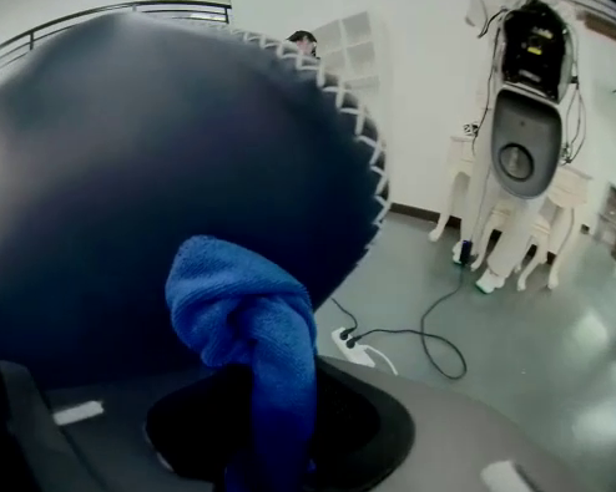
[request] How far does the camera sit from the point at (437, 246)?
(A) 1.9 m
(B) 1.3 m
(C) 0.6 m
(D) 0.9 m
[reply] B
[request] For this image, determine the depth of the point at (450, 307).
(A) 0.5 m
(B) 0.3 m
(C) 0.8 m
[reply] C
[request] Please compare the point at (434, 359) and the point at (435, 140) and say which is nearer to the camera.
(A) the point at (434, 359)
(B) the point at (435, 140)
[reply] A
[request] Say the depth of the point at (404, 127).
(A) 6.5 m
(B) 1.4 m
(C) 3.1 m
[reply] B
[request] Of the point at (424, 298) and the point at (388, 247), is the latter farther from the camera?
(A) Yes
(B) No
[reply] A
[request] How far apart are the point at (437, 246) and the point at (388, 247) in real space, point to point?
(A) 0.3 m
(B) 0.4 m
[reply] B
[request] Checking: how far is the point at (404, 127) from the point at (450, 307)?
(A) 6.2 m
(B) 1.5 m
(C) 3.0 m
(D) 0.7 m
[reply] B
